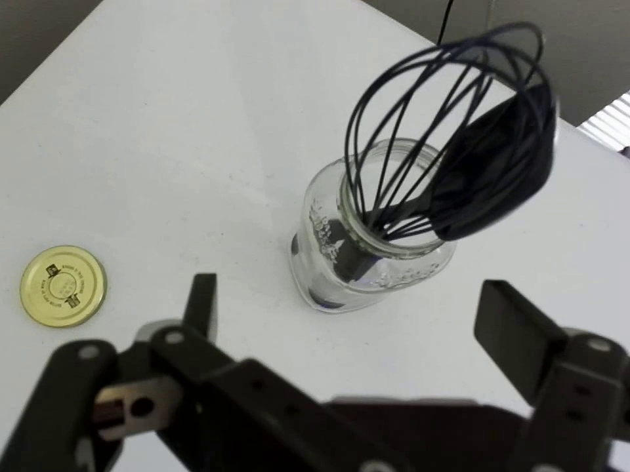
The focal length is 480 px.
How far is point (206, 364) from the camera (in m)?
0.103
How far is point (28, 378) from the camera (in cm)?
36.7
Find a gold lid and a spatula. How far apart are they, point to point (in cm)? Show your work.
Gold lid: pixel (63, 286), depth: about 37.5 cm
Spatula: pixel (488, 170), depth: about 21.5 cm
Difference across the image: about 26.4 cm
Depth difference = 37.5 - 21.5 = 16.0 cm
Distance = sqrt(difference across the image^2 + depth difference^2) = sqrt(26.4^2 + 16.0^2) = 30.9 cm
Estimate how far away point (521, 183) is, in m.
0.192
